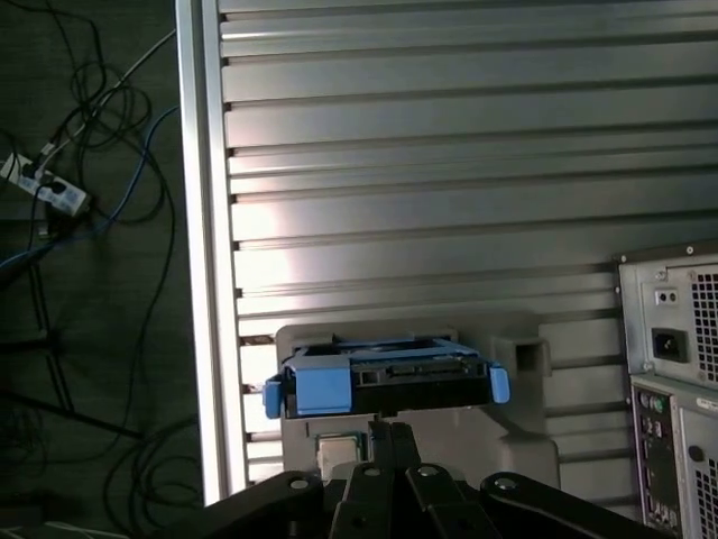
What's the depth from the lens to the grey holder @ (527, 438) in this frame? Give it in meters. 0.233 m
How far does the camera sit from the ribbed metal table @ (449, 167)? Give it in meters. 0.381 m
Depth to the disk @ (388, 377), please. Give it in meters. 0.217 m
